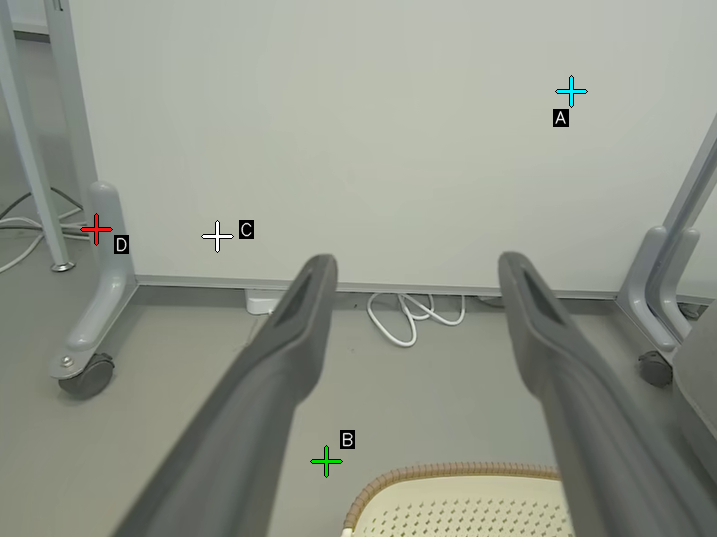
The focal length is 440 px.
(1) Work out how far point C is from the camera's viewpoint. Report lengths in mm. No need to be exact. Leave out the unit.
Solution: 746
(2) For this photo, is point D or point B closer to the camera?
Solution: point B
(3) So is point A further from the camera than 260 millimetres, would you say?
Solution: yes
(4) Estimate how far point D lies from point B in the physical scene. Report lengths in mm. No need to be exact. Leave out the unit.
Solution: 488
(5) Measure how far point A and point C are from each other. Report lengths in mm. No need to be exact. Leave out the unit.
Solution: 604
